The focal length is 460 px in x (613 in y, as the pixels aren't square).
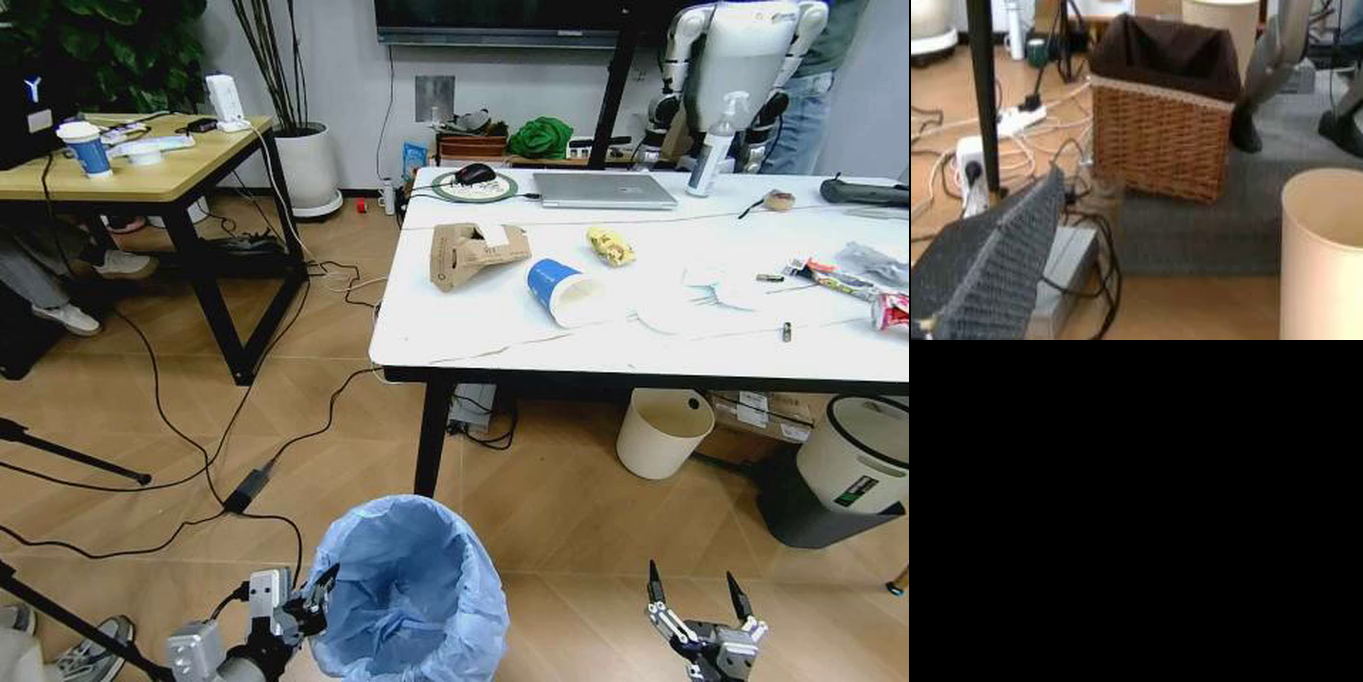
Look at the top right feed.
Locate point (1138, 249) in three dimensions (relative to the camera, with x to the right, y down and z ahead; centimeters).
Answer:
(0.8, 13.2, 104.5)

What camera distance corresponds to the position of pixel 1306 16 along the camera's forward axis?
1.00m

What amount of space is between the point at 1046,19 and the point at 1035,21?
0.05m

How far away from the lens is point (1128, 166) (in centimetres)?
105.8

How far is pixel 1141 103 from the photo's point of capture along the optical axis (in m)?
1.00

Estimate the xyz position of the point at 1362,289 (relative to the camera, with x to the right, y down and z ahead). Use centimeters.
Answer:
(33.3, 13.2, 63.5)

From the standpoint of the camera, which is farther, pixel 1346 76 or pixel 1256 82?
pixel 1346 76

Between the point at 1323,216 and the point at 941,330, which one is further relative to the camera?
the point at 1323,216

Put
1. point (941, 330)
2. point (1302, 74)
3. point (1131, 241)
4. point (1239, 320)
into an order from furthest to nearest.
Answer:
point (1302, 74) > point (1131, 241) > point (1239, 320) > point (941, 330)

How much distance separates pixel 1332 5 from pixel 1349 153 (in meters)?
1.28

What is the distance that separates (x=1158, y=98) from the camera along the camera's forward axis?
989 mm

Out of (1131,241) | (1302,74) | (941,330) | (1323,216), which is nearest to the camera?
(941,330)

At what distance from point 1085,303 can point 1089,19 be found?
5.360 ft

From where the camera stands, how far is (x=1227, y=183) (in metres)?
1.12

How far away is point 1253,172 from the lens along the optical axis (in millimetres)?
1166

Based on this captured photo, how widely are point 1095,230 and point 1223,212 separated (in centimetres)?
30.8

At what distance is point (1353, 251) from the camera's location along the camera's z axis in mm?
618

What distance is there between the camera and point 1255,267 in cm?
102.8

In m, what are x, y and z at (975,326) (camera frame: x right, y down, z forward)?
(-0.028, 0.021, 0.086)

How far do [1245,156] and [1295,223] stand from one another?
56.5 centimetres

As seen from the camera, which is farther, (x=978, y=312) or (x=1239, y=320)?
(x=1239, y=320)

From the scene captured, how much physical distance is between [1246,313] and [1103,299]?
0.30 m

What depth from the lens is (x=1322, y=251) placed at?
25.34 inches
